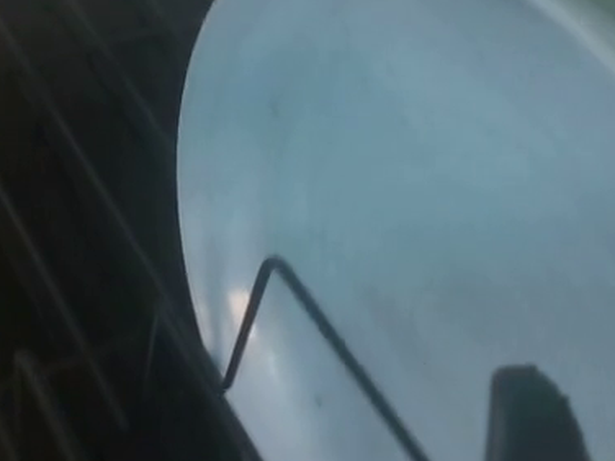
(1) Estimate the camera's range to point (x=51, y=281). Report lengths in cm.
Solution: 30.8cm
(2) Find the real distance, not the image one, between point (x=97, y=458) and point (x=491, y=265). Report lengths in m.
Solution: 0.139m
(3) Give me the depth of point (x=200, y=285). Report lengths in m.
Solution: 0.277m
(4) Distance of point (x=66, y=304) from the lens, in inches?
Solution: 11.9in
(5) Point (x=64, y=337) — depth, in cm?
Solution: 30.0cm
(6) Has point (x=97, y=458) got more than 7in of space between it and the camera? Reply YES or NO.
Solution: YES
